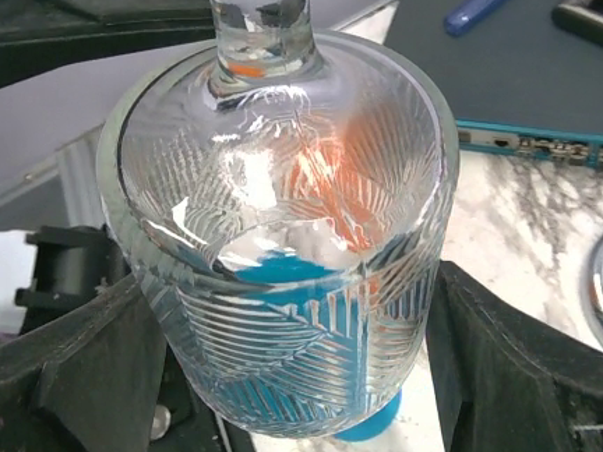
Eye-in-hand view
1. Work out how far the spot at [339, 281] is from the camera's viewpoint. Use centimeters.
8.5
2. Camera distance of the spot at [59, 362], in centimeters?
8.7
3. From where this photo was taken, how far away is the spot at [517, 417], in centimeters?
8.4
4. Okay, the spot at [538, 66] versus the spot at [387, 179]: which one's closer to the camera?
spot at [387, 179]
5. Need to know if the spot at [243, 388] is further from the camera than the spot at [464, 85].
No.
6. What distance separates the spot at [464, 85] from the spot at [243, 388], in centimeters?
44.6
